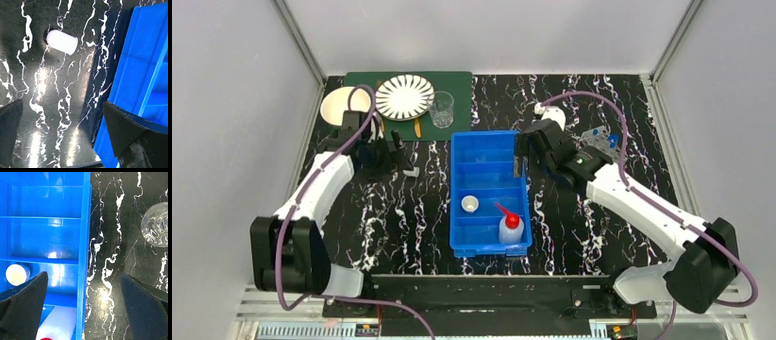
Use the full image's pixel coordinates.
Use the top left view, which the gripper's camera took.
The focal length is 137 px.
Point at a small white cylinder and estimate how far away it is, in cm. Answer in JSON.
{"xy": [62, 41], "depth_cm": 19.9}
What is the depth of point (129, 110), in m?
0.24
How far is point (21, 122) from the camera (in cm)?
25.7
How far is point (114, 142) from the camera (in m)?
0.12
